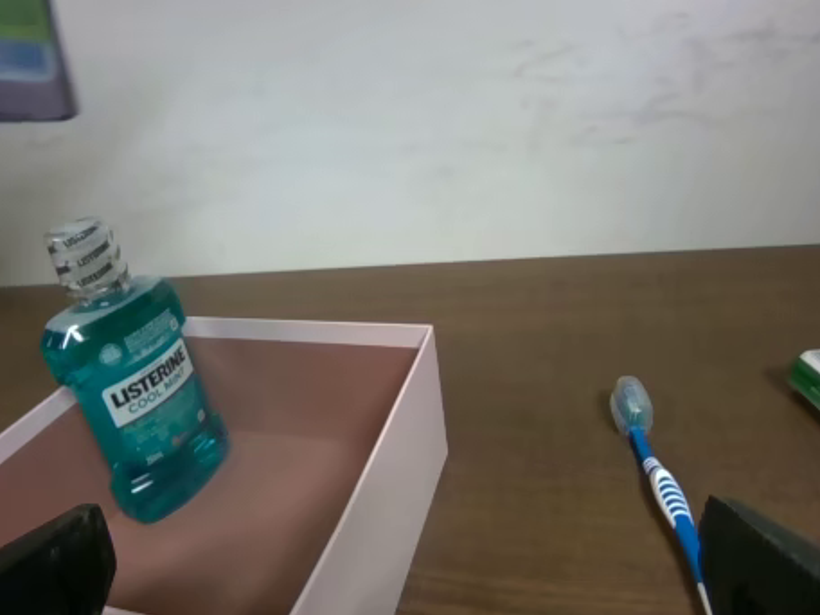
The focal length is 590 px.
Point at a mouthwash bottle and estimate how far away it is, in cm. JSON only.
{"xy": [114, 349], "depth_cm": 29.8}
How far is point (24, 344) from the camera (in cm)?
59.8
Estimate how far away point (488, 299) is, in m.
0.547
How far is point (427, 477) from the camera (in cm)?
32.3
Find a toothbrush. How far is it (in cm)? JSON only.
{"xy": [630, 396], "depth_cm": 35.8}
